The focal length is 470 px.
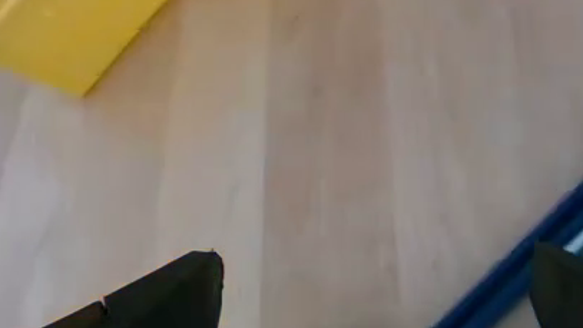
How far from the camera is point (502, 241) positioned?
0.420 ft

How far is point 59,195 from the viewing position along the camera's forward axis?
0.688ft

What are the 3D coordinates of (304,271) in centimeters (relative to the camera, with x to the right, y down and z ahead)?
(0.4, 3.5, 15.0)

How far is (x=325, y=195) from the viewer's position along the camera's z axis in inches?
6.17

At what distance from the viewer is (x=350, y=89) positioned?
169 millimetres

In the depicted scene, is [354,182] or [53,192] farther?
[53,192]

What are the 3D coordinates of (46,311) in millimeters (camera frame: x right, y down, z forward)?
(-95, 58, 188)

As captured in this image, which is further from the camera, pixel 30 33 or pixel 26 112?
pixel 26 112

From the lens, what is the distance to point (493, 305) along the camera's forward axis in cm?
11.9

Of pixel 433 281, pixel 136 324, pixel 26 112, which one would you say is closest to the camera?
pixel 136 324

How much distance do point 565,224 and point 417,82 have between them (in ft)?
0.219

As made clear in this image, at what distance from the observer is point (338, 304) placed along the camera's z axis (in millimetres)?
141

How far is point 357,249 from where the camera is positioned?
0.475 feet

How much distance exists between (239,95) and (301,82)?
2.7 centimetres

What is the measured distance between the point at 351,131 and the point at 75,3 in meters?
0.122

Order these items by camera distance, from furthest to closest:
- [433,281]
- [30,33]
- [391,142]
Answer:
1. [30,33]
2. [391,142]
3. [433,281]

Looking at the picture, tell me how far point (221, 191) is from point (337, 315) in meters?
0.064

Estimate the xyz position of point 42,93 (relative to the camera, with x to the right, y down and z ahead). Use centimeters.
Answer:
(-12.4, -3.5, 24.3)

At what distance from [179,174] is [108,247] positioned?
0.040 m

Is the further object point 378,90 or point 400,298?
point 378,90

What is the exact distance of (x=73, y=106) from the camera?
229 millimetres

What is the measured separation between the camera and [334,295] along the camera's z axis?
14.3cm

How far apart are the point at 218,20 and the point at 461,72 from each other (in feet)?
0.366
